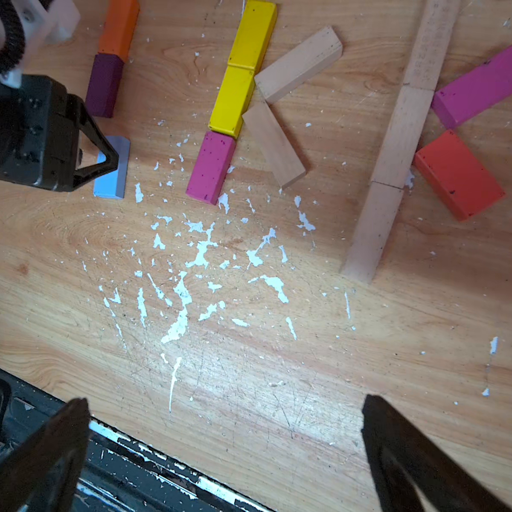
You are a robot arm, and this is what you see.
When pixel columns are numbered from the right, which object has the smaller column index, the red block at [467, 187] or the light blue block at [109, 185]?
the red block
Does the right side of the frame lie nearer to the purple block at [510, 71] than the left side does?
yes
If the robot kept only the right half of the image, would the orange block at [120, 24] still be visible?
no
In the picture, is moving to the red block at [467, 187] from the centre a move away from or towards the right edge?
towards
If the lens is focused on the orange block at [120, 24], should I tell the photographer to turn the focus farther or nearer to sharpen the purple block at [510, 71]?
nearer
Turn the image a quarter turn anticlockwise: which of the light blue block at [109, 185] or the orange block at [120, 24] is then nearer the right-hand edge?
the light blue block
